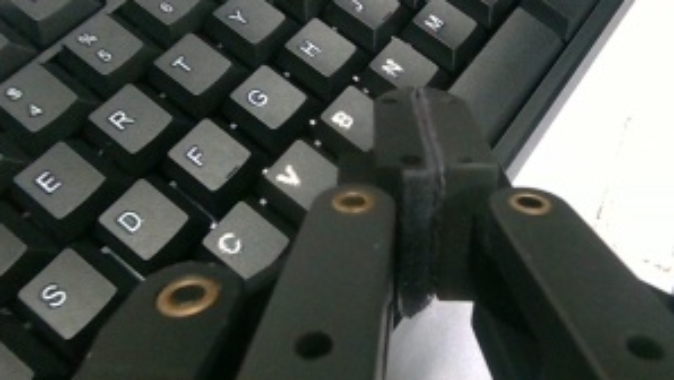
Prompt: Could you estimate how far point (238, 258) is from the camera? Say it as you would aloud.
Response: ten centimetres

Prompt: distance from camera to point (154, 41)? Say it as you would aloud.
Response: twelve centimetres

Prompt: What's the depth of point (30, 351) in this frame? Say it as you would aloud.
Response: ten centimetres

Prompt: Depth estimate for point (451, 363), please. Say it as you would aloud.
Response: eleven centimetres

Prompt: Check whether the distance from the camera to point (148, 173) exceeds 26 centimetres.
Response: no

Prompt: the depth at point (116, 75)? Say it as you would aloud.
Response: twelve centimetres

